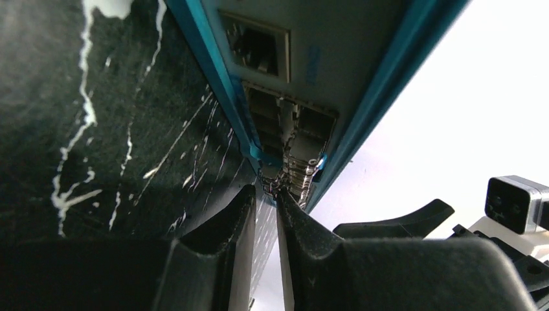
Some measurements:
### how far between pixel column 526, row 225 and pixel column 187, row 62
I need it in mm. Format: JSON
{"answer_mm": 294}

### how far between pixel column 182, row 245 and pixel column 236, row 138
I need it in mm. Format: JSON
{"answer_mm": 84}

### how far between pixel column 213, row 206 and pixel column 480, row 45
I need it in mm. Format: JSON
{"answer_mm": 688}

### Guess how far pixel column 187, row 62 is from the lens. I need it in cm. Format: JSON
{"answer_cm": 6.3}

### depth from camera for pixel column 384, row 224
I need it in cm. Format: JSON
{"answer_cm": 27.3}

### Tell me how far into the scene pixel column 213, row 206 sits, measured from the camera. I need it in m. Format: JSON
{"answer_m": 0.124}

